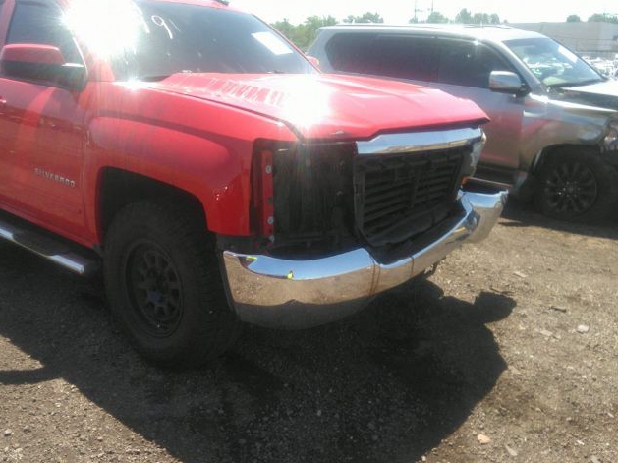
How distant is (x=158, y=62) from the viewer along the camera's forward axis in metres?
3.39

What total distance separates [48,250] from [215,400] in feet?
4.80

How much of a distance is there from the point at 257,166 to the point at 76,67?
1.37 m

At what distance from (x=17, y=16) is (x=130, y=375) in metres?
2.50

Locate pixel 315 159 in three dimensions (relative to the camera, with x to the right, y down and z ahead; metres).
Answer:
(0.03, -0.31, 2.62)

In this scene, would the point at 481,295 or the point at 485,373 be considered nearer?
the point at 485,373

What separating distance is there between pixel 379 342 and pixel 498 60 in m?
4.04

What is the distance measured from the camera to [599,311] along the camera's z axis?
404cm

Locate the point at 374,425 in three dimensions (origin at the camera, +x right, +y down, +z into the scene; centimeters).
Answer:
(30, 89, 280)

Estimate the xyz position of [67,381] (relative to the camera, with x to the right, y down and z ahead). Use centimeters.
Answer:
(-123, 77, 308)

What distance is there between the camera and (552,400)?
3037 millimetres

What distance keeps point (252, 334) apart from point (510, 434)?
59.7 inches

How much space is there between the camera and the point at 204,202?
2602 mm

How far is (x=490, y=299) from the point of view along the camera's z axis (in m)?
4.19

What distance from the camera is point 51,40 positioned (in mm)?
3649

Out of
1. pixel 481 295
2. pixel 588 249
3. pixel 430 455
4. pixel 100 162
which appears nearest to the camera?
pixel 430 455

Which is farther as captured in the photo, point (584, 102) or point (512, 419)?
point (584, 102)

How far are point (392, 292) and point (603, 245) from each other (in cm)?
283

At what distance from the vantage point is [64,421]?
2.76m

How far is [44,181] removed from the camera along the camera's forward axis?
11.7 feet

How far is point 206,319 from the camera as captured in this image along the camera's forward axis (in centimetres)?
284

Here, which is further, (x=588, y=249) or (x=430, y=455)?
(x=588, y=249)

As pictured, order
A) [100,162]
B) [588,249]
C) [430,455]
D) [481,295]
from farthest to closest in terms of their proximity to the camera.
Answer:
[588,249], [481,295], [100,162], [430,455]
